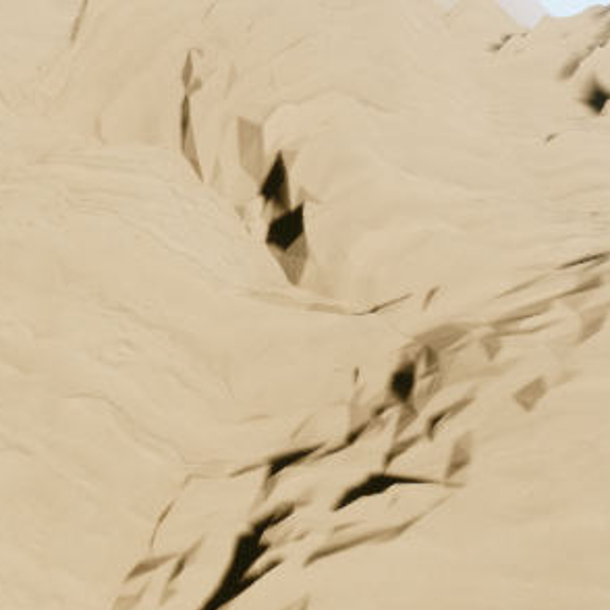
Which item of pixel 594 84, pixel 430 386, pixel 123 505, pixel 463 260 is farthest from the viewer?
pixel 594 84

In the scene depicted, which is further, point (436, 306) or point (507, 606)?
point (436, 306)

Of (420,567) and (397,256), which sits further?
(397,256)

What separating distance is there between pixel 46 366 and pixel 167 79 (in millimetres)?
11059

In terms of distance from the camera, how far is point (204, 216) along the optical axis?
18.4 m

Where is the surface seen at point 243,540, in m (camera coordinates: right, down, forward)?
(-1.35, 5.01, 13.72)

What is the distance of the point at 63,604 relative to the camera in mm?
12312

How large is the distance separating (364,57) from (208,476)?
1128cm

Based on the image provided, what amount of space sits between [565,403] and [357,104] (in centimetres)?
878

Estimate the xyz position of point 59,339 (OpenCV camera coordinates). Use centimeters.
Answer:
(-531, 74, 1364)

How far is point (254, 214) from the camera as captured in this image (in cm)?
1970

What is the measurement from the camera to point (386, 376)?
52.8ft

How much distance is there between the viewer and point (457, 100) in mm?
19774

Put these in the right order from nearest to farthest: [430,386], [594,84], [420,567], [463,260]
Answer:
[420,567] → [430,386] → [463,260] → [594,84]

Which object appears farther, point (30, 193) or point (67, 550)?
point (30, 193)

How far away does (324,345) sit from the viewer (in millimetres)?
16344

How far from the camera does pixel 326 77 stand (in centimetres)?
1736

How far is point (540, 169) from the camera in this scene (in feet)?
66.7

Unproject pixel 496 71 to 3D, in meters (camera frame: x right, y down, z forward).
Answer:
(6.88, -8.57, 26.52)

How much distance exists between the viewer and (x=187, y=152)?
20153 mm

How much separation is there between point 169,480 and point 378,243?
7.63 m

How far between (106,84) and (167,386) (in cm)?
1182

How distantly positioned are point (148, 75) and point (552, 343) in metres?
14.7
